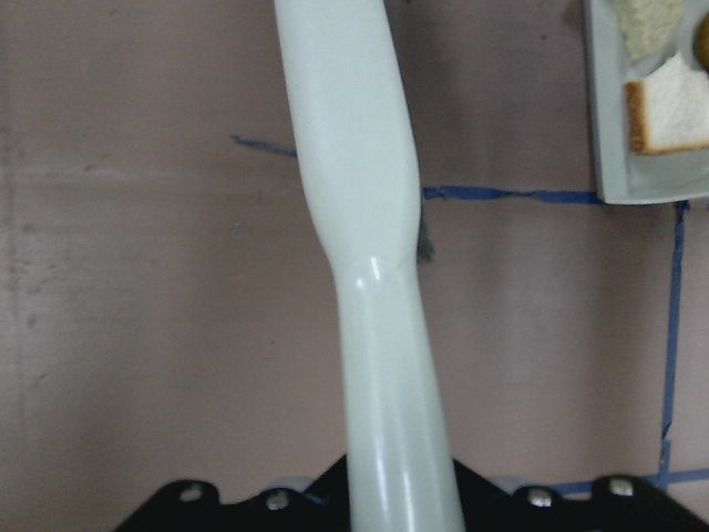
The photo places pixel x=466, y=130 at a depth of 0.38 m.
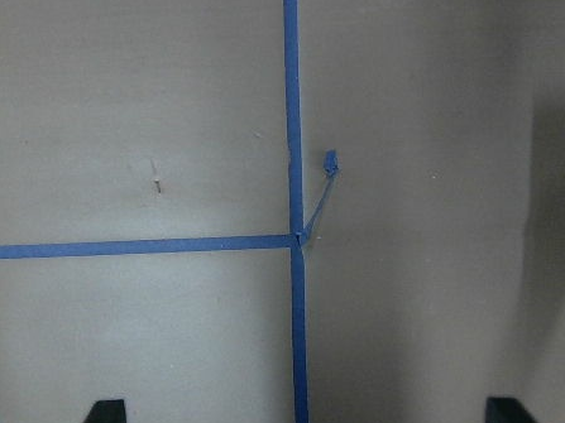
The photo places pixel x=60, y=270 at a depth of 0.44 m.
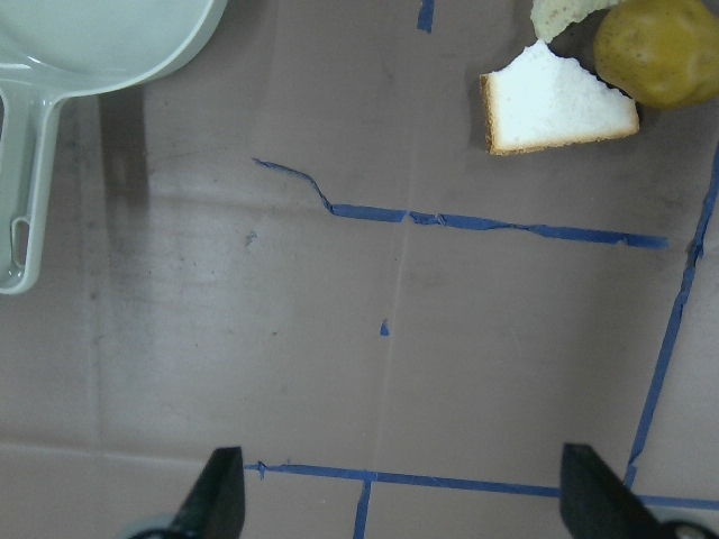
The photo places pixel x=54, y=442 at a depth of 0.47 m.
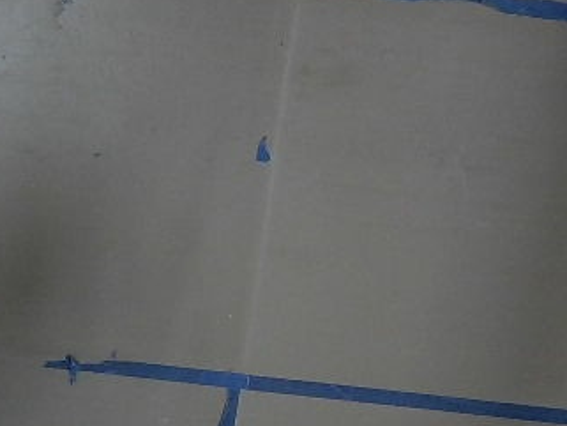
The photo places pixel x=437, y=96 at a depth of 0.45 m.
